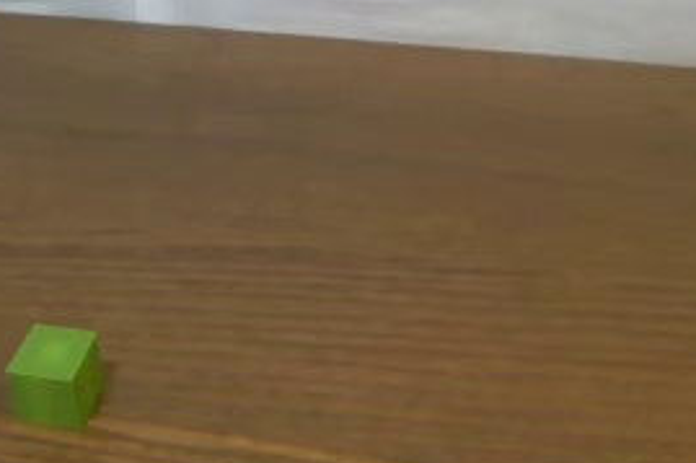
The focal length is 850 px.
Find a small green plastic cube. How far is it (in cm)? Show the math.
Location: (53, 371)
Opposite edges: (47, 422), (60, 327)
Size in pixels = √((60 - 47)² + (422 - 327)²) = 96 px
Actual size ≈ 3.5 cm
Depth = focal length · actual size / size in pixels = 850 · 3.5 / 96 = 31.0 cm
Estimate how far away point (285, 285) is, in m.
0.392
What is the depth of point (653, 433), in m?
0.321
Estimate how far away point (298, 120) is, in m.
0.528
